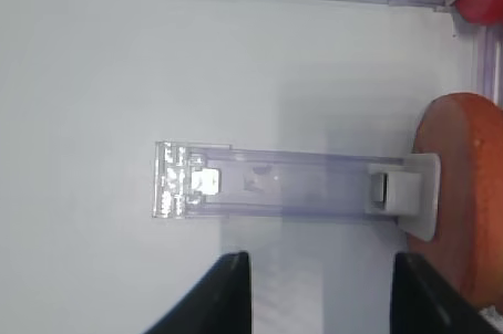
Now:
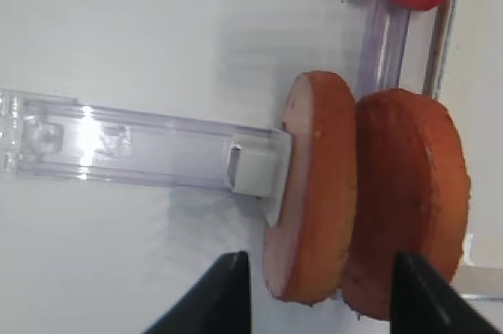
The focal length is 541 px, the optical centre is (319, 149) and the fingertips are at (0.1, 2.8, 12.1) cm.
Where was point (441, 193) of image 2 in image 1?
out of view
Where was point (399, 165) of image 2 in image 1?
out of view
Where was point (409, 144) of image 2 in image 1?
out of view
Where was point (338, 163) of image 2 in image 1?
[500, 166]
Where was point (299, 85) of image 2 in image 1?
[437, 108]
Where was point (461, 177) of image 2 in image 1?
out of view
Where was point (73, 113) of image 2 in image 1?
[229, 157]
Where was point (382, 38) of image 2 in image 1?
[495, 64]
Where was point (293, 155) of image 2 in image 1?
[443, 170]
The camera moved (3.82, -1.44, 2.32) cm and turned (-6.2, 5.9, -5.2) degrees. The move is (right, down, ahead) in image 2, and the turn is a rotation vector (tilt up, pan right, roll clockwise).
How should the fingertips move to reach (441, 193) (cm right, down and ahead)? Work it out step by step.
In image 1: out of view, so can't triangulate
Depth by eye: about 18.5 cm
Right of the camera = (x - centre x) * depth / focal length = (441 - 319) * 18.5 / 541 = 4.2 cm
Down from the camera = (y - centre y) * depth / focal length = (193 - 149) * 18.5 / 541 = 1.5 cm
Offset = (right, down, depth) - fingertips = (4.2, 1.5, 18.5) - (0.1, 2.8, 12.1) = (4.1, -1.3, 6.4) cm
Would closing now pinch that exact spot? no
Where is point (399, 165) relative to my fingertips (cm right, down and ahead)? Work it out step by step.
In image 1: out of view, so can't triangulate
Depth by eye: about 20.3 cm
Right of the camera = (x - centre x) * depth / focal length = (399 - 319) * 20.3 / 541 = 3.0 cm
Down from the camera = (y - centre y) * depth / focal length = (165 - 149) * 20.3 / 541 = 0.6 cm
Offset = (right, down, depth) - fingertips = (3.0, 0.6, 20.3) - (0.1, 2.8, 12.1) = (2.9, -2.2, 8.2) cm
Would closing now pinch that exact spot? no
